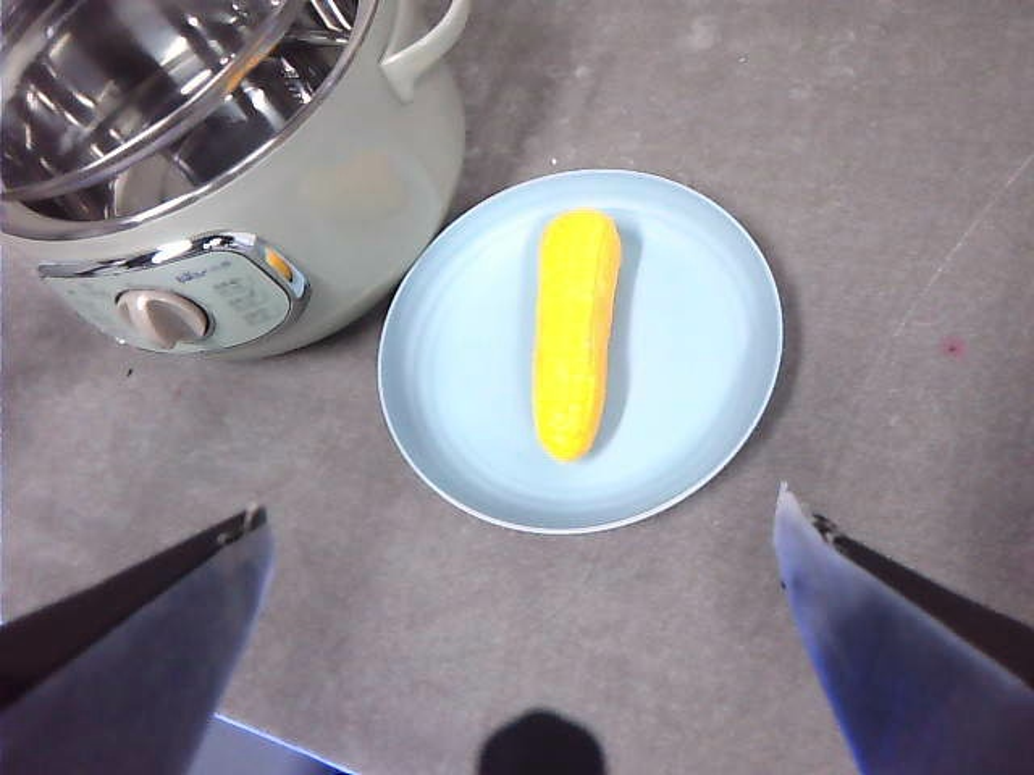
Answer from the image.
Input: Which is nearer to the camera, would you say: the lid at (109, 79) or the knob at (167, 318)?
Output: Closer: the knob
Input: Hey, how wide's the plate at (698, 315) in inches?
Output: About 7.8 in, judging by the image.
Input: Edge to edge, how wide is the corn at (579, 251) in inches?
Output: 1.3 in, roughly.
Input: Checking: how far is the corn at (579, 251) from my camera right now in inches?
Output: About 14.1 in.
